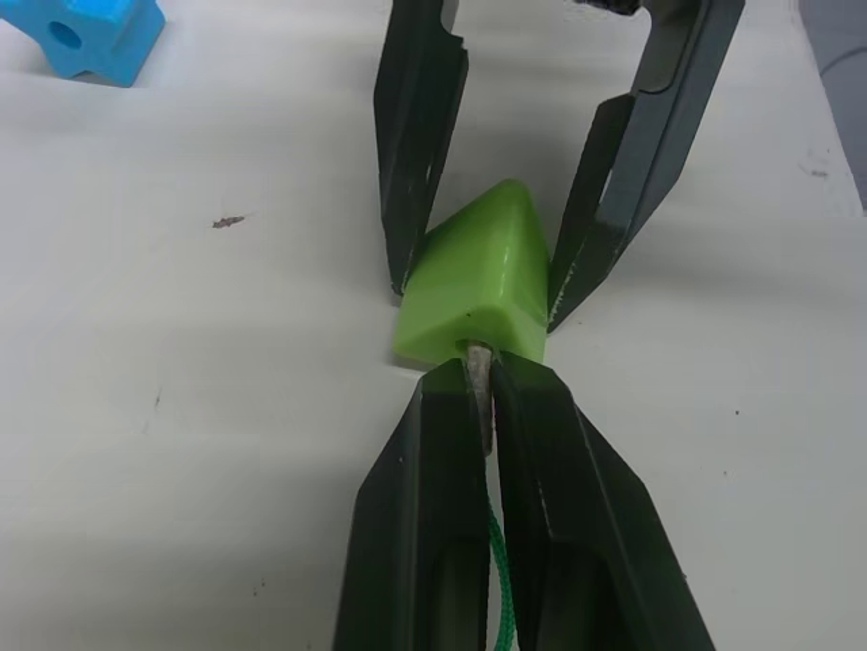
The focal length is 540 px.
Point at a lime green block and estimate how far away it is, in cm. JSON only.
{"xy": [477, 288], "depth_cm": 9.9}
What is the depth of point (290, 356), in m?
0.12
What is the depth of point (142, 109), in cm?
15.6
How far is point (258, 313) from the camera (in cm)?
12.7
